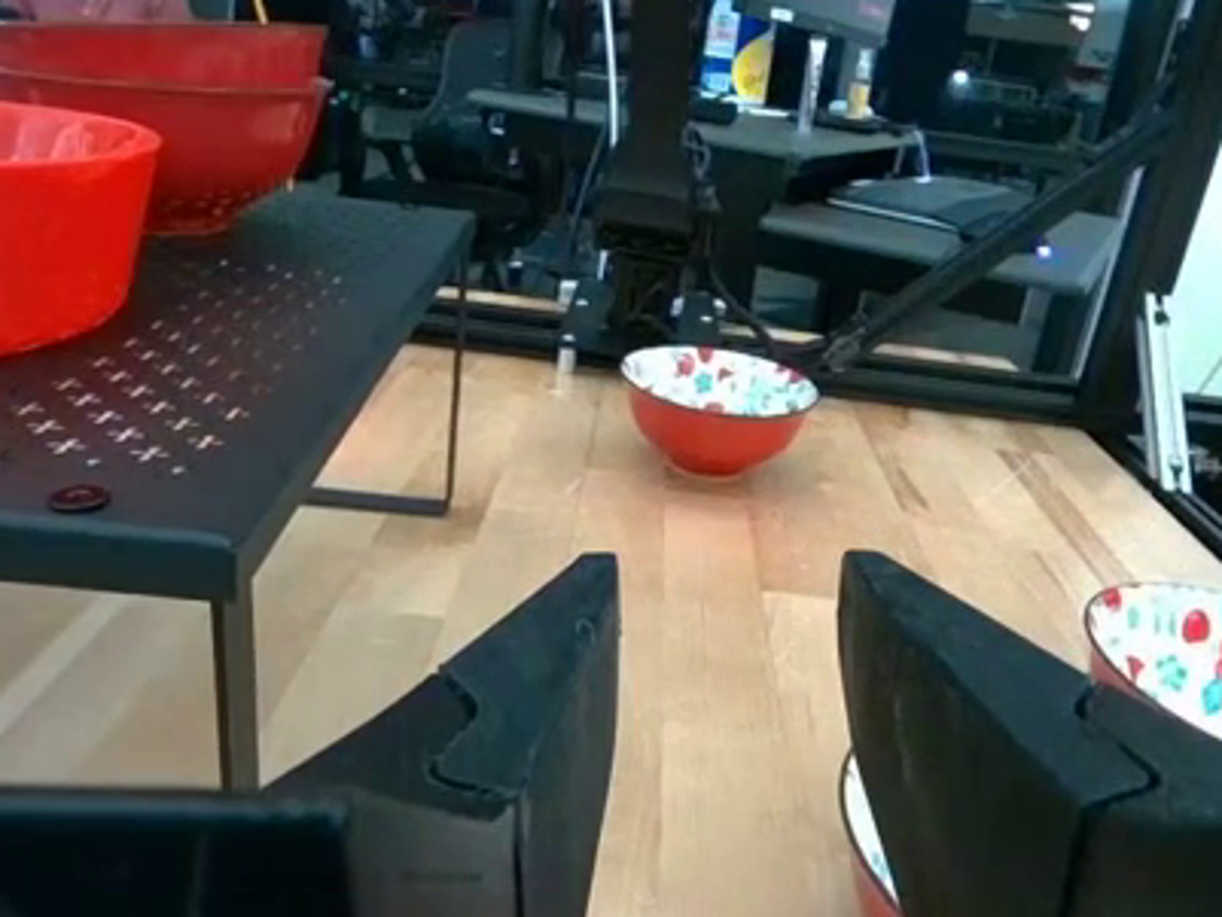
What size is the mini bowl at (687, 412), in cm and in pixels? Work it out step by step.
True span ≈ 9.8 cm
Edges: (632, 407), (802, 419)
Span in pixels = √((802 − 632)² + (419 − 407)²) = 170 px
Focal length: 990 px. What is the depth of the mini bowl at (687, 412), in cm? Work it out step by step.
Depth = focal length × true span / span in pixels = 990 × 9.8 / 170 = 57.1 cm
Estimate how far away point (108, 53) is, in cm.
32.2
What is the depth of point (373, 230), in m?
0.404
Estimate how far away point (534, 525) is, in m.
0.513
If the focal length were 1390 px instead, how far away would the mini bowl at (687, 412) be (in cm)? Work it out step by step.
Depth = focal length × true span / span in pixels = 1390 × 9.8 / 170 = 80.1 cm
